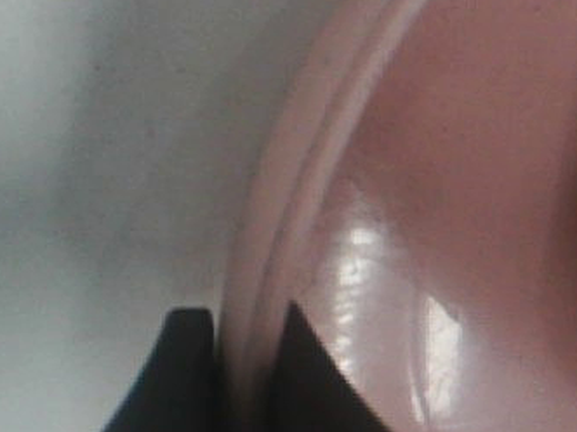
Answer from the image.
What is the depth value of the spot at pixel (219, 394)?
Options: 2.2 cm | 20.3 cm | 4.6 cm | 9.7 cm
9.7 cm
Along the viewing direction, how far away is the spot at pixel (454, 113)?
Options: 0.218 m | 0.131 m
0.131 m
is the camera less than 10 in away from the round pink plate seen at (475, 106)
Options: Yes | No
Yes
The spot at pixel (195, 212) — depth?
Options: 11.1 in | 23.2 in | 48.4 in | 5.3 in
5.3 in
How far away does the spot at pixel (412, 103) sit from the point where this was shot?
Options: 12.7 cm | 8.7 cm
12.7 cm
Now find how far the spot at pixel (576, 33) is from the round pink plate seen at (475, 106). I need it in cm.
2.0 cm
